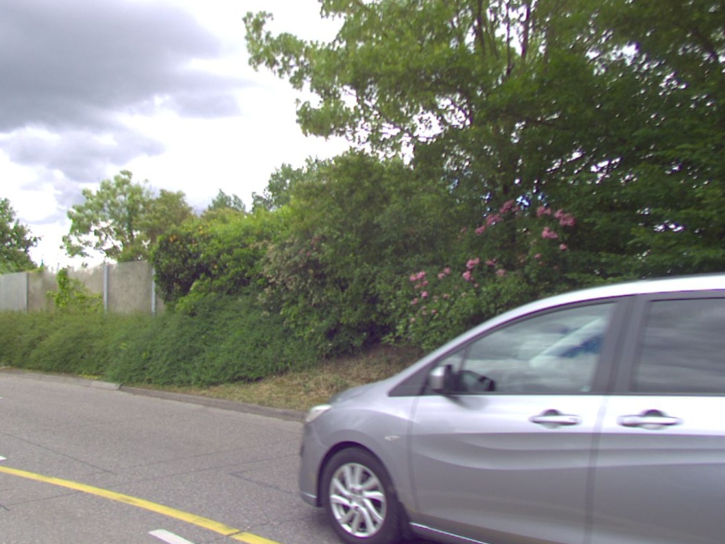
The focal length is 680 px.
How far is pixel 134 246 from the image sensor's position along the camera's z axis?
1821cm

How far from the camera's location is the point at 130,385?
12.3 m

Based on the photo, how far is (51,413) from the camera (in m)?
10.2

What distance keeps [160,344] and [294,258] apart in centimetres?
298

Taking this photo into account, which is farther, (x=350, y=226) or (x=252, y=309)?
(x=252, y=309)

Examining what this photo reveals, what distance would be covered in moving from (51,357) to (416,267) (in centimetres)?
906

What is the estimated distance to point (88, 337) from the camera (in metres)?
14.1

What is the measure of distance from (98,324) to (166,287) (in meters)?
2.37

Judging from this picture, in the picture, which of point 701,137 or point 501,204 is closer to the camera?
point 701,137

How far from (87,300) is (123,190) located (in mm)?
2924

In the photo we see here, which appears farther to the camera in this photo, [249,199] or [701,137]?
[249,199]

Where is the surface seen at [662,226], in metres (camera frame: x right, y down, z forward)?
(4.12, -0.61, 10.19)

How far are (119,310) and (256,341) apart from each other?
19.6 ft

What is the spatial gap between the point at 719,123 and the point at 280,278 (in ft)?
21.6

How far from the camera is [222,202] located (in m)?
39.7

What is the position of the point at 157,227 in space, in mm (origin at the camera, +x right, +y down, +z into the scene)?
(-4800, -1018, 15579)

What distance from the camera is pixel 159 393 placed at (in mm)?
11598

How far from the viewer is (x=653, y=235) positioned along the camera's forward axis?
855 centimetres

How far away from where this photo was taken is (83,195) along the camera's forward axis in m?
17.8

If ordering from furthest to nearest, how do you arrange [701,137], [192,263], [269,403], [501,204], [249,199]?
[249,199]
[192,263]
[501,204]
[269,403]
[701,137]

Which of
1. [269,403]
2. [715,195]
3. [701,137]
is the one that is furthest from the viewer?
[269,403]

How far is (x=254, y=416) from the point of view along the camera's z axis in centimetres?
958

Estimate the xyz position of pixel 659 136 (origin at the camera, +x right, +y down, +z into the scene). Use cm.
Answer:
(333, -148, 836)
